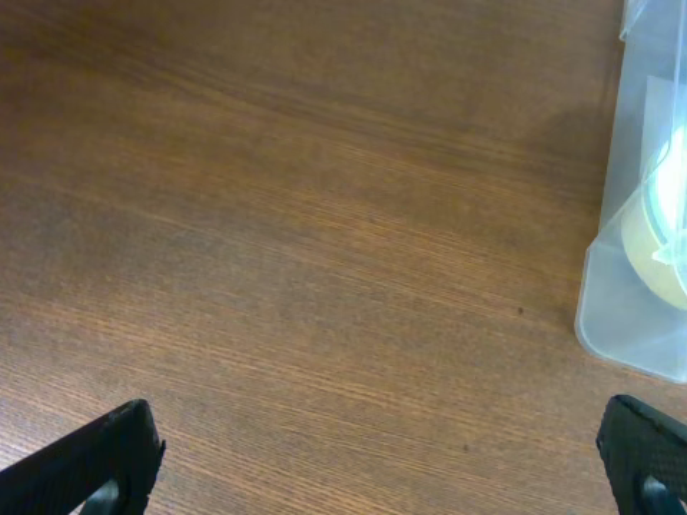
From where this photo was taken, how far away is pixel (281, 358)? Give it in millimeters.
The camera is 281 mm from pixel (281, 358).

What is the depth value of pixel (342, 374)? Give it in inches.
10.9 in, roughly.

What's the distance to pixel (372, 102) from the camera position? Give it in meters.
I'd estimate 0.352 m.

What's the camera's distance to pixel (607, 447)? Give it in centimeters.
I'd estimate 9.0 cm.

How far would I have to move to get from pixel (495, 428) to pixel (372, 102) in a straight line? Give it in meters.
Estimated: 0.244 m.

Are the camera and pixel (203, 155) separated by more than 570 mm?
no

